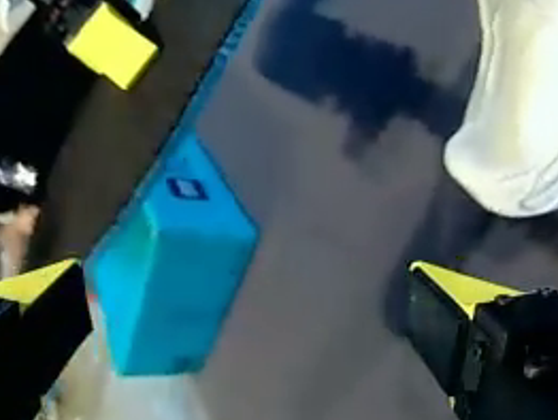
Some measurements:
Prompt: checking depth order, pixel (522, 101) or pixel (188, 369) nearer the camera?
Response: pixel (522, 101)

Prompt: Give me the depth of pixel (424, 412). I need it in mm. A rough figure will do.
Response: 349 mm

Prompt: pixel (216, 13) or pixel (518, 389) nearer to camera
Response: pixel (518, 389)

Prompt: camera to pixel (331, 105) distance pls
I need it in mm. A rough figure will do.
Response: 481 mm

